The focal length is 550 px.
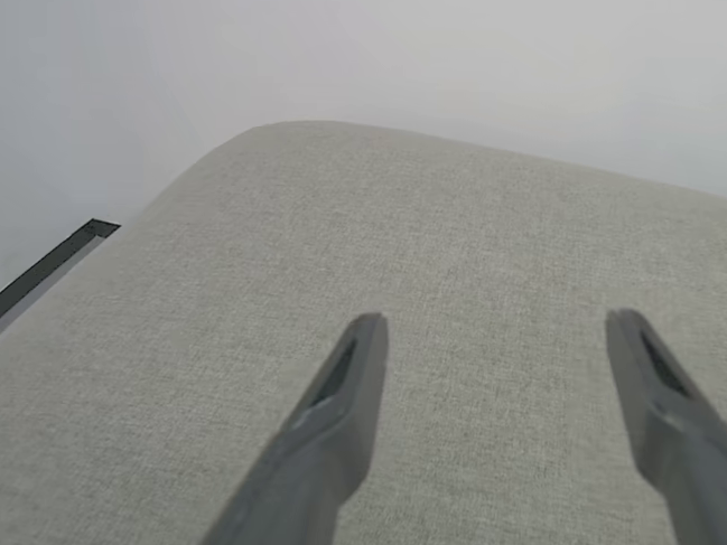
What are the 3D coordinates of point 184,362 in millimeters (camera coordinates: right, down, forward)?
(-82, 42, 287)

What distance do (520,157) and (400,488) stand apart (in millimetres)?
299

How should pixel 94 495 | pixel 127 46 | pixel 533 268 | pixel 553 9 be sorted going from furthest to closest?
pixel 127 46 > pixel 553 9 > pixel 533 268 > pixel 94 495

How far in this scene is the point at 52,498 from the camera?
24.0cm

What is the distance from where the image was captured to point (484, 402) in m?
0.251

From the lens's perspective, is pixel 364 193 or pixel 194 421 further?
pixel 364 193

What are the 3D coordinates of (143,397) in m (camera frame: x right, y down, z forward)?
(-0.094, 0.055, 0.272)

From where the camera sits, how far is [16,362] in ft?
0.980

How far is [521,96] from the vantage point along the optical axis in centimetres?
55.3

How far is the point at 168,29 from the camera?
63.8cm

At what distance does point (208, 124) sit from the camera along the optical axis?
70.4 centimetres

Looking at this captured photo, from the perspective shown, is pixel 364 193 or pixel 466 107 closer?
pixel 364 193

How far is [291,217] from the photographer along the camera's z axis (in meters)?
0.377

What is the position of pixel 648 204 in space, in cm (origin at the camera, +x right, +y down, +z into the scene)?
(20.5, -5.0, 36.9)

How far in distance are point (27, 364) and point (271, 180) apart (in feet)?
0.614

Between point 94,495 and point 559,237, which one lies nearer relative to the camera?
point 94,495

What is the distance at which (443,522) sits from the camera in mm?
215

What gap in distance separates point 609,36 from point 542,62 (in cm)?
7.0

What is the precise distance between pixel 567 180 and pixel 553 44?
7.59 inches

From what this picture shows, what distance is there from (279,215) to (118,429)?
164 mm

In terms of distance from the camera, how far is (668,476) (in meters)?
0.071

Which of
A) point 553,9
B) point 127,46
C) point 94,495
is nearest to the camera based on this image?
point 94,495
